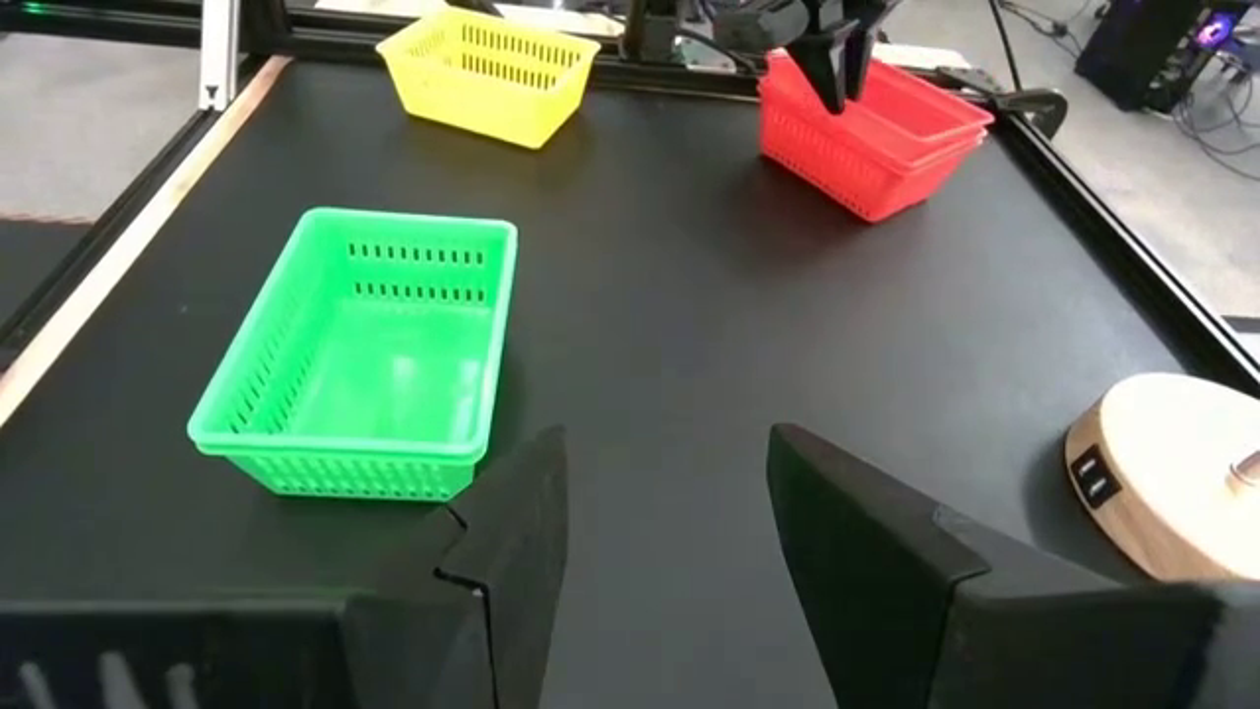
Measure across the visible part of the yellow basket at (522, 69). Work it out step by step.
Physical size ≈ 16.1 cm
Opposite edges: (377, 48), (579, 98)
Apparent size = √((579 − 377)² + (98 − 48)²) = 208 px
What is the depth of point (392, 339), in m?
0.356
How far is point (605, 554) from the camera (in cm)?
28.9
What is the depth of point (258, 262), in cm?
39.7
